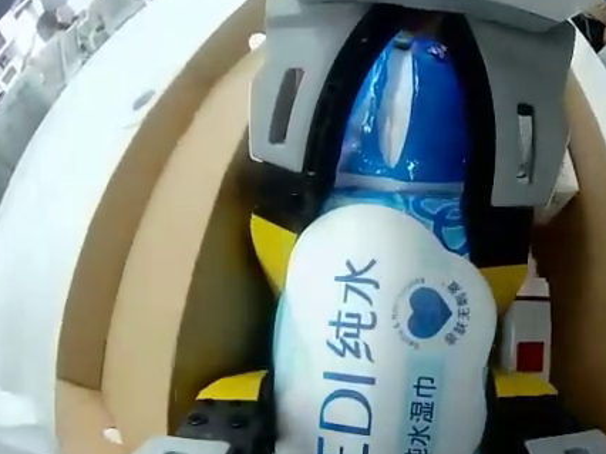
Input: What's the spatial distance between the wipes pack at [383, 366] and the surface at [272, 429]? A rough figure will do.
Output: 45mm
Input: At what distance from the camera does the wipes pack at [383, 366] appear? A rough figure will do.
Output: 87mm
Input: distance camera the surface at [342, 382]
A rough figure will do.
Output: 89mm
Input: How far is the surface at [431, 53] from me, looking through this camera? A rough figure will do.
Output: 156mm
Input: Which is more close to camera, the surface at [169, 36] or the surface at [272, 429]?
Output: the surface at [272, 429]
